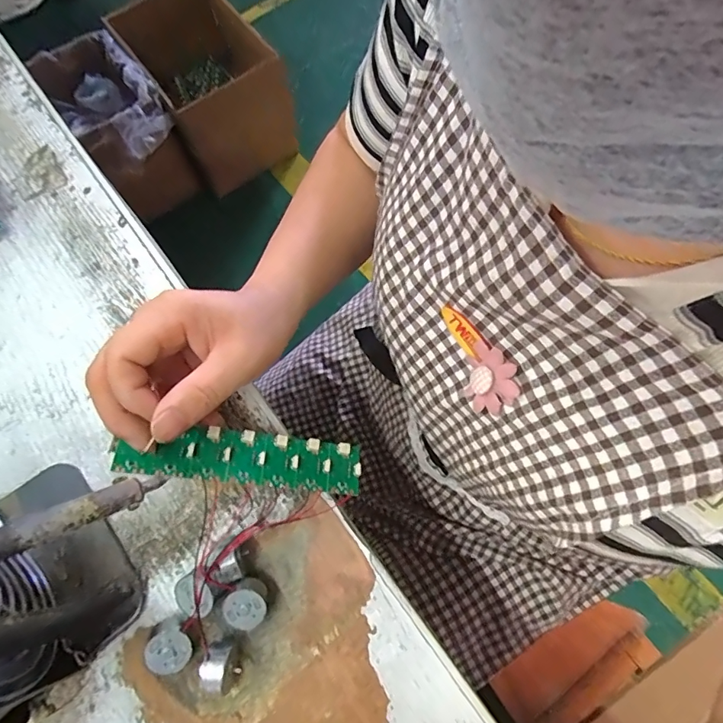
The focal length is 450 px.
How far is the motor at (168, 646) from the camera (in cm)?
24.5
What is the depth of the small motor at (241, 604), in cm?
25.3
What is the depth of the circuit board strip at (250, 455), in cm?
26.0
